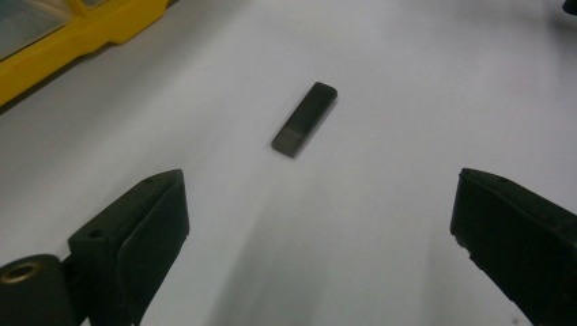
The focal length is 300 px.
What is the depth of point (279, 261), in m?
0.15
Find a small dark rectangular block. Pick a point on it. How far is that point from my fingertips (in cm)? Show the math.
Where the fingertips would meet: at (313, 182), depth ~ 11.4 cm
Small dark rectangular block: at (289, 140), depth ~ 18.1 cm
Forward = object depth - fingertip depth = 18.1 - 11.4 = 6.7 cm
Right of the fingertips ~ -0.9 cm
Down from the fingertips ~ -2.1 cm
Straight-line distance = sqrt(forward**2 + right**2 + down**2) = sqrt(6.7**2 + (-0.9)**2 + (-2.1)**2) = 7.1 cm
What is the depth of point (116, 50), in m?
0.23
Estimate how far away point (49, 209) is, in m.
0.15
